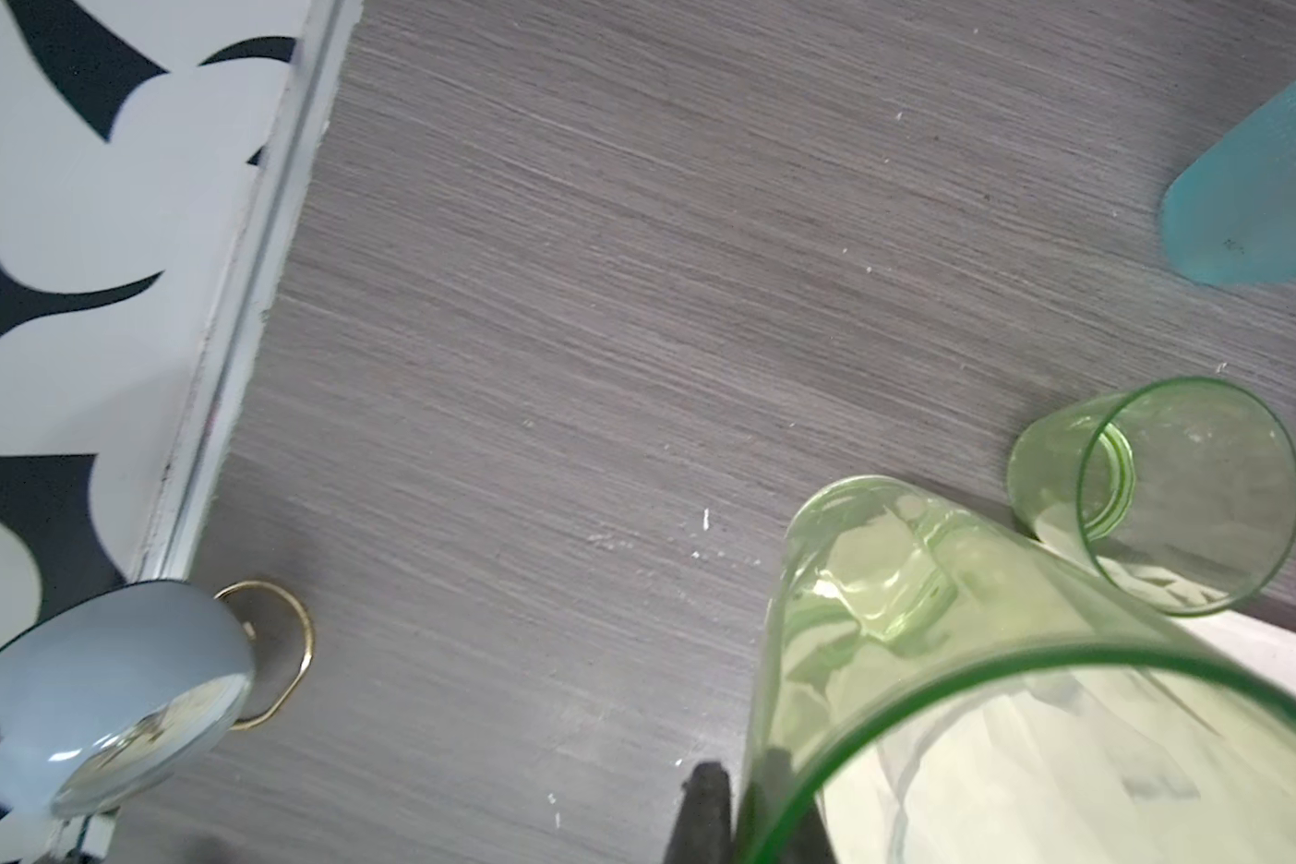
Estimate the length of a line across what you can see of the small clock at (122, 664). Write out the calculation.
Actual size ≈ 8.3 cm
Edge pixels: (87, 602), (181, 765)
Size in the image = √((181 - 87)² + (765 - 602)²) = 188 px
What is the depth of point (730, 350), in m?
0.313
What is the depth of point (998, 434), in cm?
31.3
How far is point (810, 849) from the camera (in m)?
0.074
